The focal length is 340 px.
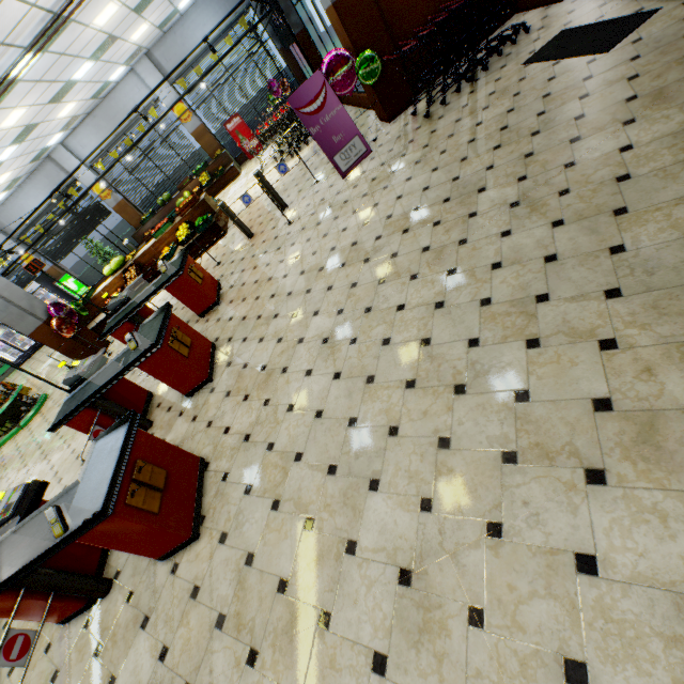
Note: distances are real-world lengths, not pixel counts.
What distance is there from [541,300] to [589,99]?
3.00 meters

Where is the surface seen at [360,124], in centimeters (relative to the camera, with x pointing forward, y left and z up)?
(877, -48, 557)

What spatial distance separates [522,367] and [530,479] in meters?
0.80

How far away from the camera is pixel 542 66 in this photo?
5047 millimetres

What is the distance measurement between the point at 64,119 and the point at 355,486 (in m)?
16.4

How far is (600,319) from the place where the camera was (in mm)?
2371

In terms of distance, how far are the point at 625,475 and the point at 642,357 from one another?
2.45 ft

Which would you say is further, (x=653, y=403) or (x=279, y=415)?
(x=279, y=415)

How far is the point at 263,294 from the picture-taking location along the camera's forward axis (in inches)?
231

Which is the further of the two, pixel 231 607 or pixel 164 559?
pixel 164 559

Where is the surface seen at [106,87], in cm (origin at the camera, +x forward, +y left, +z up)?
(1289, 888, 961)

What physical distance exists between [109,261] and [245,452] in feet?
57.6

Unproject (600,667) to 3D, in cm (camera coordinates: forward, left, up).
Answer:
(148, -112, -141)

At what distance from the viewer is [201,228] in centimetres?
964

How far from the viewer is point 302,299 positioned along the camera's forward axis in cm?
496

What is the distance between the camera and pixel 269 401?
3963 mm

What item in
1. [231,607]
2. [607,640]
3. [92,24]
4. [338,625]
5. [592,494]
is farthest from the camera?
[92,24]

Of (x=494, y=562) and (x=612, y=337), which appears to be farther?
(x=612, y=337)

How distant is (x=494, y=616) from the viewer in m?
1.77

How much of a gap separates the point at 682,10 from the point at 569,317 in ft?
14.8

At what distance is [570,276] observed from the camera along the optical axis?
8.87 ft

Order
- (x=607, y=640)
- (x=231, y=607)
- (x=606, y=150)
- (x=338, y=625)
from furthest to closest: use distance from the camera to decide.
(x=606, y=150) → (x=231, y=607) → (x=338, y=625) → (x=607, y=640)

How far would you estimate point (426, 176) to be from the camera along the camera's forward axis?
505 cm
